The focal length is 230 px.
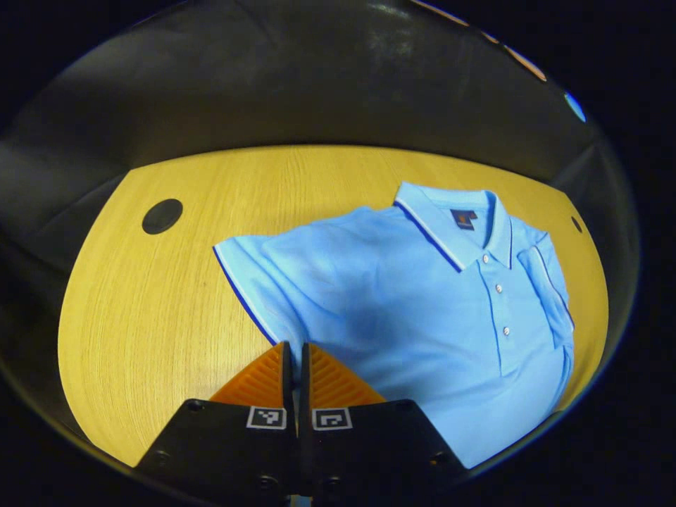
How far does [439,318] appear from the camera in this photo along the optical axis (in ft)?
0.54

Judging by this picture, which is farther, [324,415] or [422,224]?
[422,224]

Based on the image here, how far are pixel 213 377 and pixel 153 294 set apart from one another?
3.69 inches

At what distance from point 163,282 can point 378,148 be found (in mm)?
320

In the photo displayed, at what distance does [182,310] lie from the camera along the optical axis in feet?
0.45

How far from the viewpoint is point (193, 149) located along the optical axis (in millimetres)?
238

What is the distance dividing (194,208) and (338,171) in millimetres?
167

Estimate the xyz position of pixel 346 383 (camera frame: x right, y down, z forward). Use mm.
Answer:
(7, 75, 98)

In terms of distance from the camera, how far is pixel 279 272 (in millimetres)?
162

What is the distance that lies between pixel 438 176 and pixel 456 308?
0.667ft

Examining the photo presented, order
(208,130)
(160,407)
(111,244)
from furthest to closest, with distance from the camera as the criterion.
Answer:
(208,130) → (111,244) → (160,407)

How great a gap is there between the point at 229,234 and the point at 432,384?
21.9cm

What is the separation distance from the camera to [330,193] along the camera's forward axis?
223mm

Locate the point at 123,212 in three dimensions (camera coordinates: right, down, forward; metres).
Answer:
(-0.261, -0.063, 0.180)

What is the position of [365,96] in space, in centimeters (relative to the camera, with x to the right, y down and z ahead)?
(4.3, -21.0, 20.6)

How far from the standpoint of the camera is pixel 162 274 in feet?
0.49

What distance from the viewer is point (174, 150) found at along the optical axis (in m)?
0.23

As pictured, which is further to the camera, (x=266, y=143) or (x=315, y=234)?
(x=266, y=143)

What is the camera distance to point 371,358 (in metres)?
0.14

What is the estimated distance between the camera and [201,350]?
0.12 meters

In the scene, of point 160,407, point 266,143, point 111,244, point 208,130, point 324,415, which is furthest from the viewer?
point 266,143

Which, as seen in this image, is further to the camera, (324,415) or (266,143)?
(266,143)

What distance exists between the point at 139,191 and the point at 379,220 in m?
0.30
